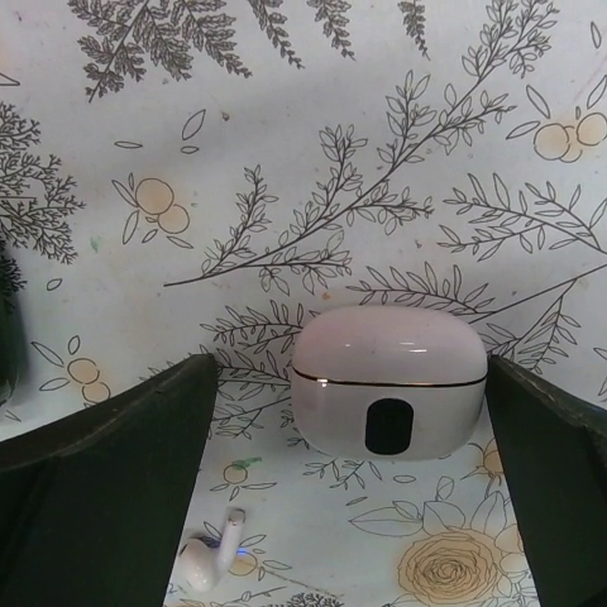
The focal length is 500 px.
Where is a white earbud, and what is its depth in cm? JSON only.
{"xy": [204, 563], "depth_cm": 17.0}
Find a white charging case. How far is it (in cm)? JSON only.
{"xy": [388, 378], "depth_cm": 12.7}
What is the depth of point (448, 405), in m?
0.13
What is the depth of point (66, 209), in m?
0.13
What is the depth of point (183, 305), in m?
0.14
